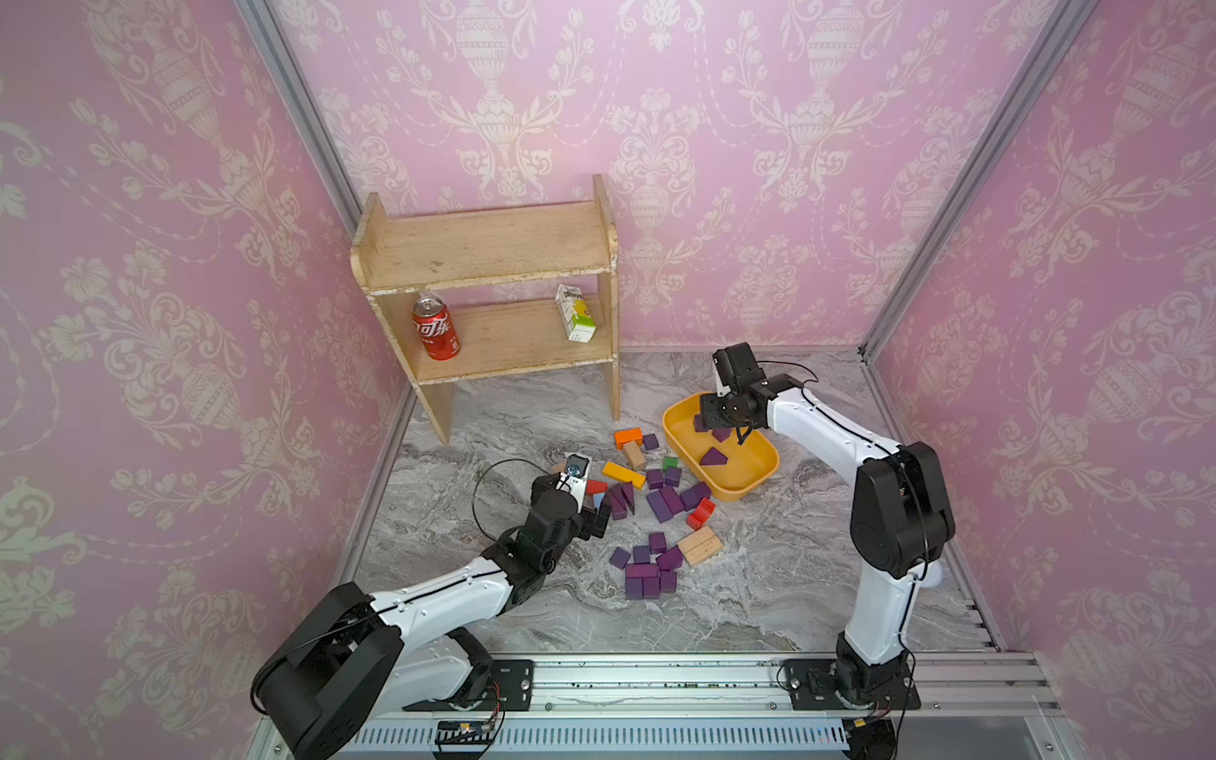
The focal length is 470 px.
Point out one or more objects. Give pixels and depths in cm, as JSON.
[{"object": "red cola can on shelf", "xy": [432, 322], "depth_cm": 83.9}, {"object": "tan wood brick upright", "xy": [637, 460], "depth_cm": 99.3}, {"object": "wooden two-tier shelf", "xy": [498, 339], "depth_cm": 95.9}, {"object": "purple brick cluster bottom", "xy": [650, 574], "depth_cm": 85.6}, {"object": "green white juice carton", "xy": [575, 312], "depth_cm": 92.4}, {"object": "aluminium front rail frame", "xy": [584, 709], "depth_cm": 74.1}]
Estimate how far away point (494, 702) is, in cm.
73.7
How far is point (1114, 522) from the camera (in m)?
0.66
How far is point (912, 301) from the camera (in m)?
1.10
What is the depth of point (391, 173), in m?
0.91
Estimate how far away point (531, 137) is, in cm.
85.1
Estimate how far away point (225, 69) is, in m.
0.66
